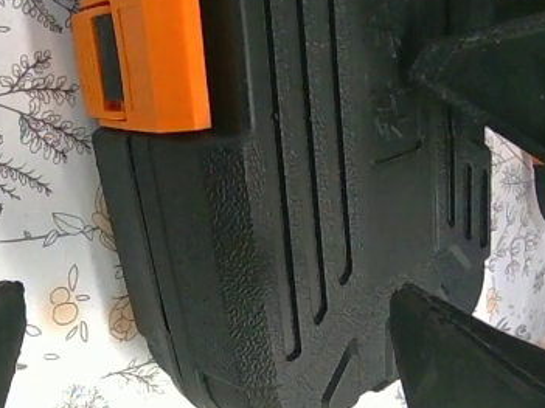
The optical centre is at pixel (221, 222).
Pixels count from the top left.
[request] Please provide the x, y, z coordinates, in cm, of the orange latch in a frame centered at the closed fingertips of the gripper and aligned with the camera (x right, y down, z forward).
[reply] (-1.6, -6.4, -0.2)
